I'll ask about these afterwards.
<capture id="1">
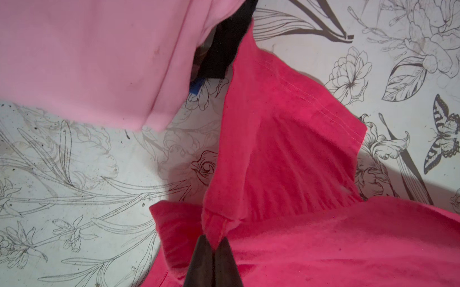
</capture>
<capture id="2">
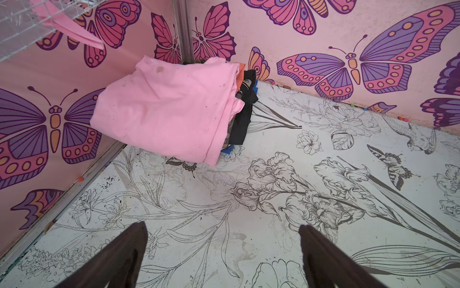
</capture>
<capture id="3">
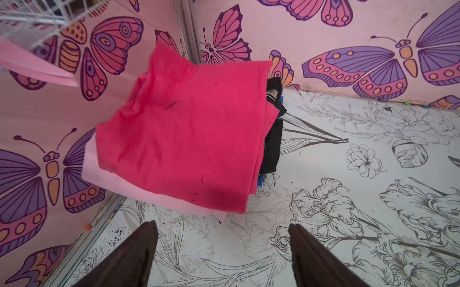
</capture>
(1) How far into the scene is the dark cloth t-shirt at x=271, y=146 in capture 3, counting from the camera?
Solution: around 27.7 centimetres
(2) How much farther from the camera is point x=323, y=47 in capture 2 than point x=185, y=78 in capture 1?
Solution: 26.5 centimetres
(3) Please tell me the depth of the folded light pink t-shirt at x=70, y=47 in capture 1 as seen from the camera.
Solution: around 10.5 centimetres
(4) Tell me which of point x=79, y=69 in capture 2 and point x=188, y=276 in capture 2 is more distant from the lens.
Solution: point x=79, y=69 in capture 2
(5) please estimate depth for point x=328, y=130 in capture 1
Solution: around 23.2 centimetres
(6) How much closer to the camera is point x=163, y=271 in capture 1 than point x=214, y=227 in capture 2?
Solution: 5.0 centimetres
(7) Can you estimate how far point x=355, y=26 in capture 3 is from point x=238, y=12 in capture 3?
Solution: around 23.8 centimetres
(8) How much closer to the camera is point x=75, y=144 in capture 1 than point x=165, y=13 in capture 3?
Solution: 19.2 centimetres
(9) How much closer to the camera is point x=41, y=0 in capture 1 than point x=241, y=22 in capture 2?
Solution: 33.8 centimetres
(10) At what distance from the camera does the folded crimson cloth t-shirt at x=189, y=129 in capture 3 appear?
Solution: around 22.4 centimetres
